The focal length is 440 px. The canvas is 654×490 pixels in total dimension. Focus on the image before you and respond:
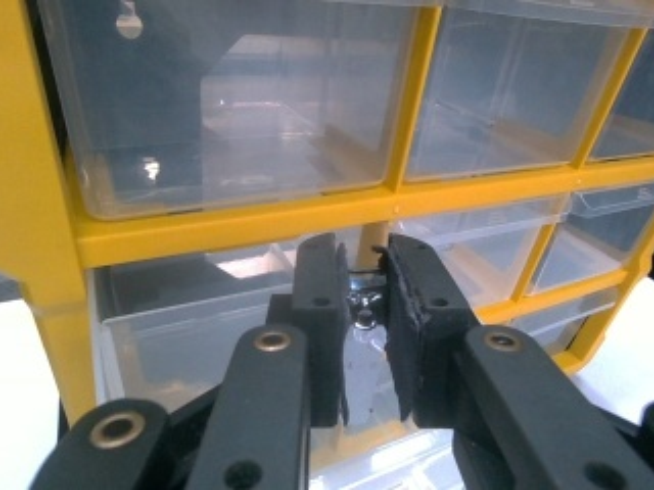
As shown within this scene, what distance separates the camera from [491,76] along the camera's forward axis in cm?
17.9

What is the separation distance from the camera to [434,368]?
8.1 cm

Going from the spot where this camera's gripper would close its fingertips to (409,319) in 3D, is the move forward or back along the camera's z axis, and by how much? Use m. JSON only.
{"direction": "back", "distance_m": 0.029}

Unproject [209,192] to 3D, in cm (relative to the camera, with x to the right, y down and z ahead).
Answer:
(-4.0, -1.8, 15.0)

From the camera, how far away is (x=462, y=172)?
0.202 m

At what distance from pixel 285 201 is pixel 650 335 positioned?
484 millimetres

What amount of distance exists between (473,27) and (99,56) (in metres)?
0.126

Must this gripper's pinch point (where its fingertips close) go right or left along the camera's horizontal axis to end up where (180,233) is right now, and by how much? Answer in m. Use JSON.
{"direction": "left", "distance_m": 0.056}

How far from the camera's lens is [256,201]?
160 mm

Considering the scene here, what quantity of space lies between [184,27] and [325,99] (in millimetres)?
51

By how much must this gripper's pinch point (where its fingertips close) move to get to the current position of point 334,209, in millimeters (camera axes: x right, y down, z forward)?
(-5, -20, 58)

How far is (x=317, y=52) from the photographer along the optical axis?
0.142m

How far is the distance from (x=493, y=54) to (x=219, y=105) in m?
0.109

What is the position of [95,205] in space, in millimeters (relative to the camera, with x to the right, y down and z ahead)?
(-72, -12, 135)

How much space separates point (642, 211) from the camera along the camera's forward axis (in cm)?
30.7

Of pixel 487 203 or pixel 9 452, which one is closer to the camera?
pixel 487 203

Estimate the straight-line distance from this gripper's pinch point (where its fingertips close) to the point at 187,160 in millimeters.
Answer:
69

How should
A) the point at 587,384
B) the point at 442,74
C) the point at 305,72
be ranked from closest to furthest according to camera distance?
the point at 305,72
the point at 442,74
the point at 587,384

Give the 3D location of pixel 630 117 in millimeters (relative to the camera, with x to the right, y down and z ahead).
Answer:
(164, -69, 241)

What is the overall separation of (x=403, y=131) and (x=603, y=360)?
1.265 feet

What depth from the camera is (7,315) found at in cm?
38.9

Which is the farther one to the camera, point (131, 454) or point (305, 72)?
point (305, 72)

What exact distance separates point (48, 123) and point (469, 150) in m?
0.159

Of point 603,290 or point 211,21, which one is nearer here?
point 211,21

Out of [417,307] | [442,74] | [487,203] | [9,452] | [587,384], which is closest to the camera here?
[417,307]

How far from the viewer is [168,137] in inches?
5.31

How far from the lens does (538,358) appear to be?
0.068 metres
